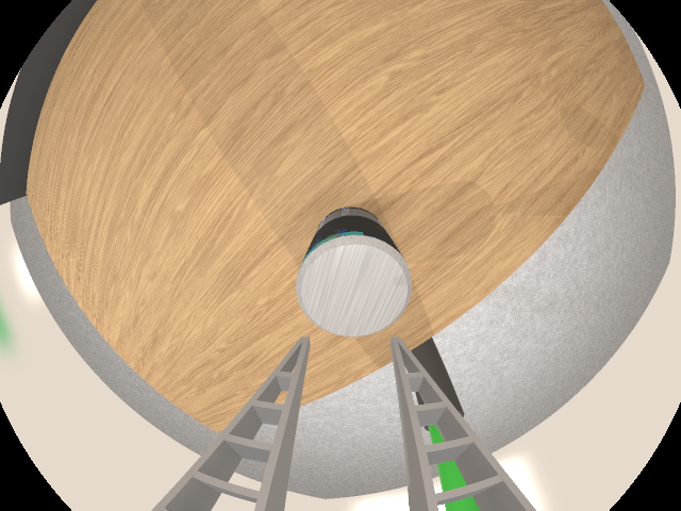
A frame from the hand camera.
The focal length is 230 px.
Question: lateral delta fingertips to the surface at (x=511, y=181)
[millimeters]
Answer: Right 191 millimeters.

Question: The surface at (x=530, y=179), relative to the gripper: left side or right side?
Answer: Right.

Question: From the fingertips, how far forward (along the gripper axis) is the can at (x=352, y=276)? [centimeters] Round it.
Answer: 4 centimeters.

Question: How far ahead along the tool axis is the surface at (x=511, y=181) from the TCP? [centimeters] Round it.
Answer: 16 centimeters.

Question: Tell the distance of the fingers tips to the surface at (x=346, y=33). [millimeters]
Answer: 274 millimeters.

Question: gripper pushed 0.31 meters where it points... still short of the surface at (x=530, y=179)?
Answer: No.

